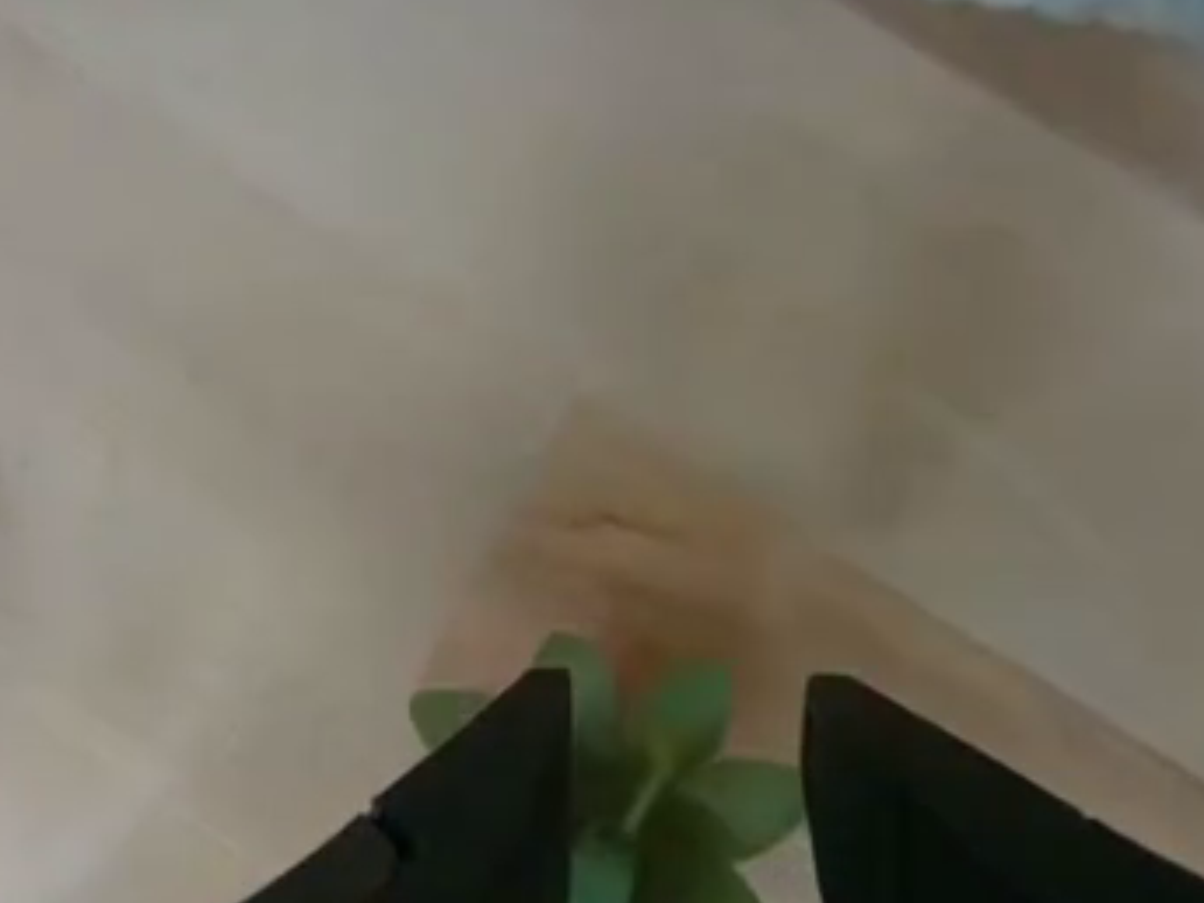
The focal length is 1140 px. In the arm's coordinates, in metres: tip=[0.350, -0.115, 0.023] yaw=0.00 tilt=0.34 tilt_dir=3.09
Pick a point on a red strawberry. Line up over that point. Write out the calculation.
Red strawberry: pixel (635, 845)
Where the gripper would land: (730, 650)
Gap right in the picture ≈ -0.005 m
Gap up in the picture ≈ -0.014 m
Picture right, in the arm's axes = (cos(yaw), sin(yaw)) = (cos(0.00), sin(0.00)) = (1.000, 0.000)
Picture up, in the arm's axes = (-sin(yaw), cos(yaw)) = (0.000, 1.000)
Move = gap right × picture right + gap up × picture up = -0.005 × (1.000, 0.000) + (-0.014) × (0.000, 1.000) = (-0.005, -0.014) m
Target = tip + move = (0.350, -0.115) + (-0.005, -0.014) = (0.345, -0.129) m
Length of the move = √((-0.005)² + (-0.014)²) = 0.015 m
Already lined up (within 0.02 m)? 0.015 < 0.02, so yes
